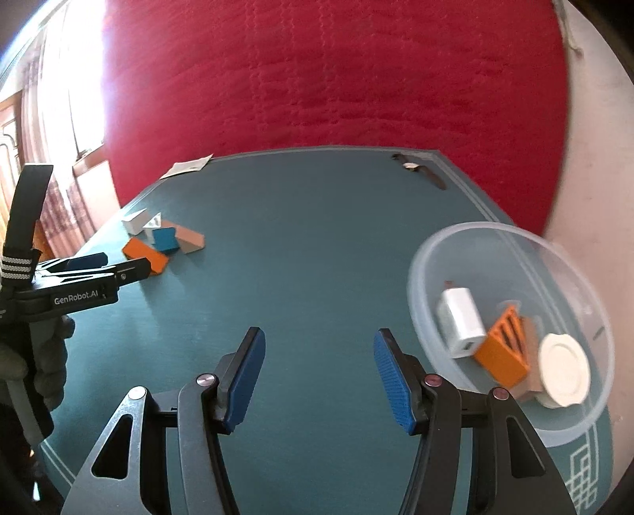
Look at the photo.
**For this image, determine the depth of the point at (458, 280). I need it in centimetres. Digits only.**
20.2

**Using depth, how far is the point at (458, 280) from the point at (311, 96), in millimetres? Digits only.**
574

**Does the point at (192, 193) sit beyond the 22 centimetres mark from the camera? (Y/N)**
Y

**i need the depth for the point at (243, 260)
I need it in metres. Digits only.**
0.252

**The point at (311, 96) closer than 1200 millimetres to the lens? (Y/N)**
Y

